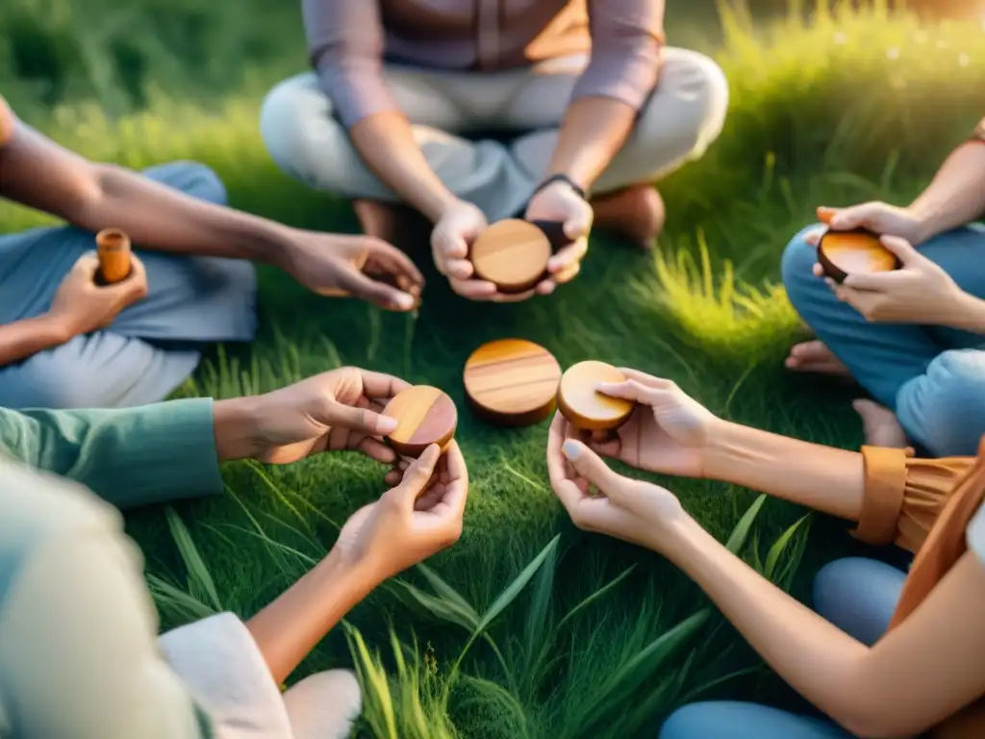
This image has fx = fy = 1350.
Q1. Tell me the distance between the camera and the white trousers. Answer in m. Answer in a sentence.
A1. In this image, the depth of the white trousers is roughly 2.00 m.

